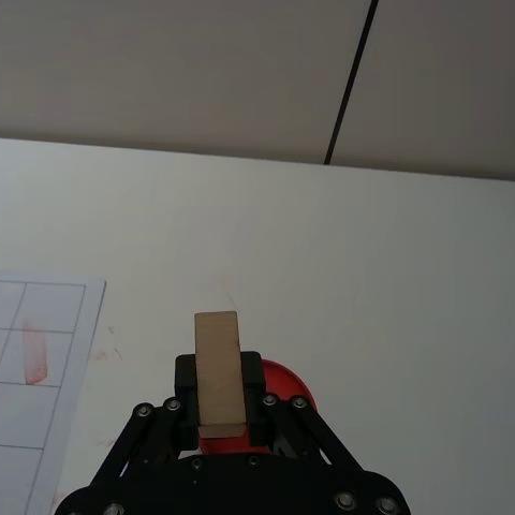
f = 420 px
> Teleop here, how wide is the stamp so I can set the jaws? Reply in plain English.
About 1.7 cm across.
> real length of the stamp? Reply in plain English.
I'd say 4.6 cm.
